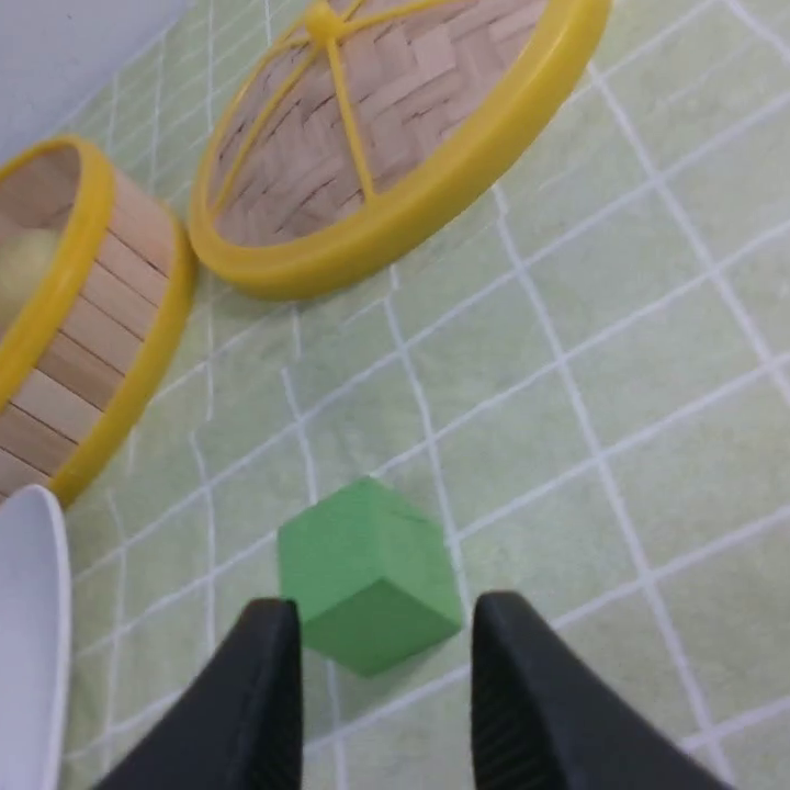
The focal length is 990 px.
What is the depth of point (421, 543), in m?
0.272
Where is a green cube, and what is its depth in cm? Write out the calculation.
Location: (361, 550)
Opposite edges: (328, 498), (407, 657)
Span in pixels = √((407 - 328)² + (657 - 498)²) = 178 px
Physical span ≈ 4.7 cm
Depth = focal length × physical span / span in pixels = 990 × 4.7 / 178 = 26.1 cm
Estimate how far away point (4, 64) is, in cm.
75.5
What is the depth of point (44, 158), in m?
0.518
